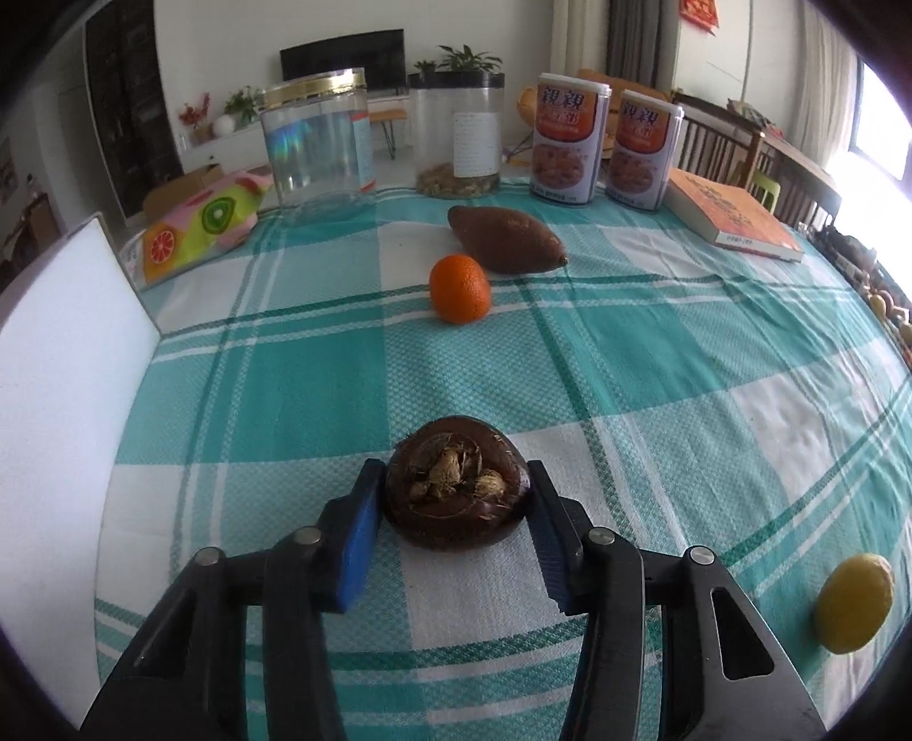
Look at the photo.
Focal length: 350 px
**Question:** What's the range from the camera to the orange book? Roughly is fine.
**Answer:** About 10 inches.

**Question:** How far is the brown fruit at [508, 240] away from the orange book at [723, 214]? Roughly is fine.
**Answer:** About 11 inches.

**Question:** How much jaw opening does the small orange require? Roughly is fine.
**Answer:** About 1 inch.

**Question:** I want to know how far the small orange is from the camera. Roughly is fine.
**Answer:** About 6 inches.

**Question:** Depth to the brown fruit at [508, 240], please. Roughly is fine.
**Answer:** About 7 inches.

